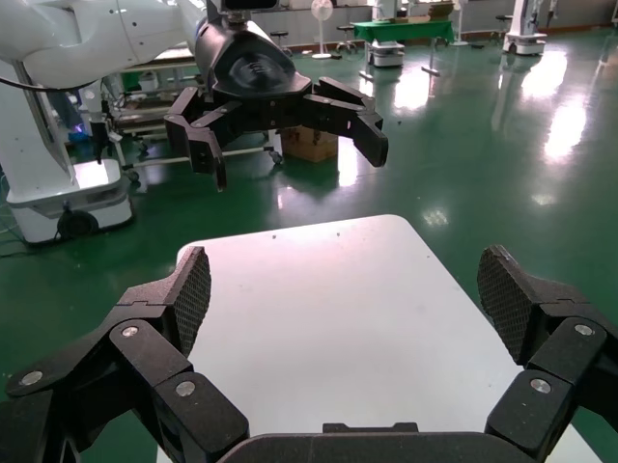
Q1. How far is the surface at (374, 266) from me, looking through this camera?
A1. Roughly 824 millimeters.

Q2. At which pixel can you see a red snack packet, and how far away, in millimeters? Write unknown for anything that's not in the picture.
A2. unknown

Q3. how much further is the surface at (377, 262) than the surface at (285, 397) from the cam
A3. Roughly 251 millimeters farther from the camera.

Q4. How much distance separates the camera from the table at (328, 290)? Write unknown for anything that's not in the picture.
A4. Looks like 774 millimeters.

